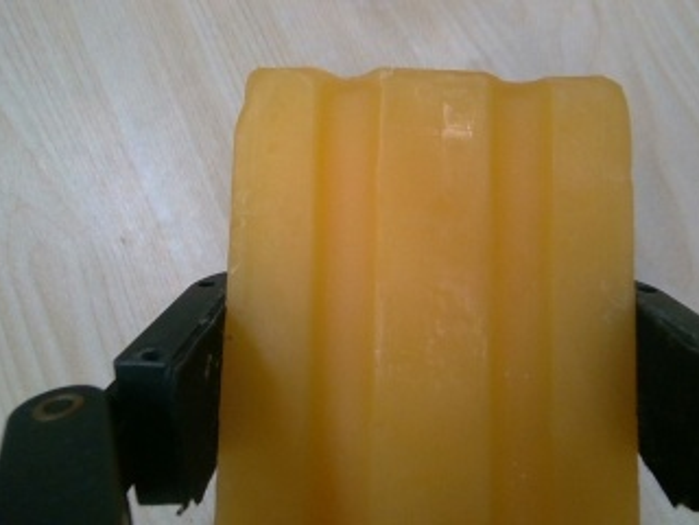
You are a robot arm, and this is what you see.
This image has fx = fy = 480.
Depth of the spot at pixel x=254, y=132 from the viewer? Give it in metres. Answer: 0.08 metres
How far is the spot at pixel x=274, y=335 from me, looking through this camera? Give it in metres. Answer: 0.08 metres
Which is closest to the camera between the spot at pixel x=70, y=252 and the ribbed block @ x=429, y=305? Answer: the ribbed block @ x=429, y=305
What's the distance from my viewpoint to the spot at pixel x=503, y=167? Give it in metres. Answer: 0.08 metres
